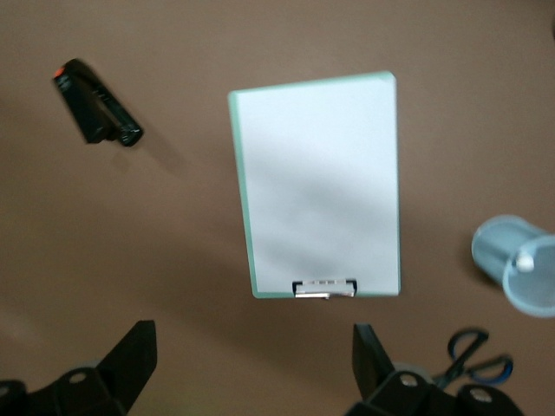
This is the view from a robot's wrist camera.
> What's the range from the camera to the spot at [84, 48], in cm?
48.4
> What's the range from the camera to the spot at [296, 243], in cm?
49.7
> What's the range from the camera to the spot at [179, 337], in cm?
56.4
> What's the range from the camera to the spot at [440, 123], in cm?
43.6
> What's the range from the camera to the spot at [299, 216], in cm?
48.7
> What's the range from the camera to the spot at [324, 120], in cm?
45.5
